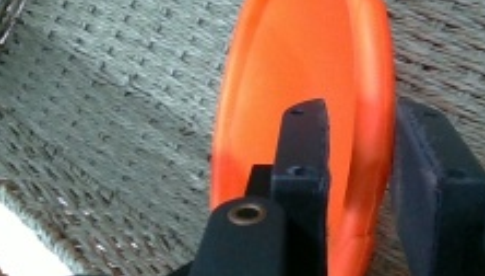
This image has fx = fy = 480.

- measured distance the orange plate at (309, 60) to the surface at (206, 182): 9 cm.
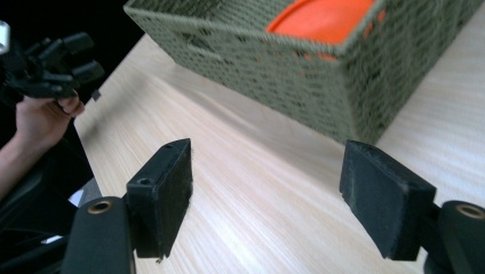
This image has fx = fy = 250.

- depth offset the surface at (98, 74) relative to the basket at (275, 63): 23 cm.
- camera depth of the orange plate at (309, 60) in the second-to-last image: 19 cm.
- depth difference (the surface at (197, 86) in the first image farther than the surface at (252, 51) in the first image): 4 cm.
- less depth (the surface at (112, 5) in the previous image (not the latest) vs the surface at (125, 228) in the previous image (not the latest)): The surface at (125, 228) in the previous image (not the latest).
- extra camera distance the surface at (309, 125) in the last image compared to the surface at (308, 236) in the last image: 4 cm.
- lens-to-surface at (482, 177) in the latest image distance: 17 cm.
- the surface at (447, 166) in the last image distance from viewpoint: 18 cm.
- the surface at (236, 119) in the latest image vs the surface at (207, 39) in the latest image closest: The surface at (207, 39) in the latest image.
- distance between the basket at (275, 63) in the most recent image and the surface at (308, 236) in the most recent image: 14 cm.
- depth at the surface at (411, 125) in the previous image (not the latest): 9 cm.
